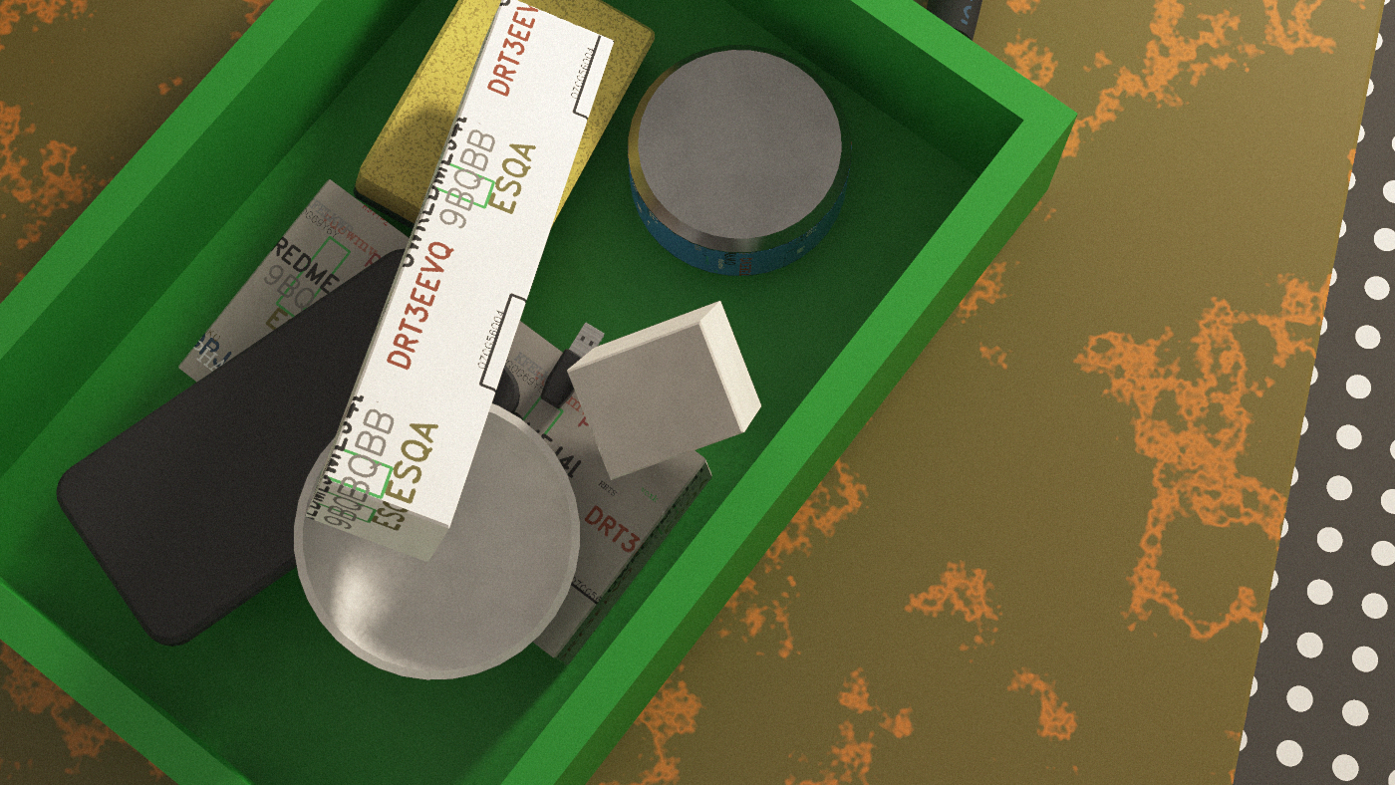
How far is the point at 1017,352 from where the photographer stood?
878 millimetres

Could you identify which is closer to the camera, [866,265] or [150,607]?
[150,607]

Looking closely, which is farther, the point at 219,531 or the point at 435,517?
the point at 219,531

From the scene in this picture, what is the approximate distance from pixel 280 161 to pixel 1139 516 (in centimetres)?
36.0

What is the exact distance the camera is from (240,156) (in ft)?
2.832

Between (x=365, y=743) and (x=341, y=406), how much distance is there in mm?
125

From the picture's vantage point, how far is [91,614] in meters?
0.846

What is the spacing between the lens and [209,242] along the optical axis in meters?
0.888

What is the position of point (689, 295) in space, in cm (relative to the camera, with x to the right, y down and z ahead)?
(-0.3, -3.8, 88.1)

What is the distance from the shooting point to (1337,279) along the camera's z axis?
5.684 ft

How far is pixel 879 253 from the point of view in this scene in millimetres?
886

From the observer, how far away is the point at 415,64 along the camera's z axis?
0.909 metres

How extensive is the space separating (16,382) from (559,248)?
0.687 ft

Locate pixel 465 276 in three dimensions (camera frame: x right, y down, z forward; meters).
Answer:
(-0.078, -0.039, 0.767)

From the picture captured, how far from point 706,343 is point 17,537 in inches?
11.23

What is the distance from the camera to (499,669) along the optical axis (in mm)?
840
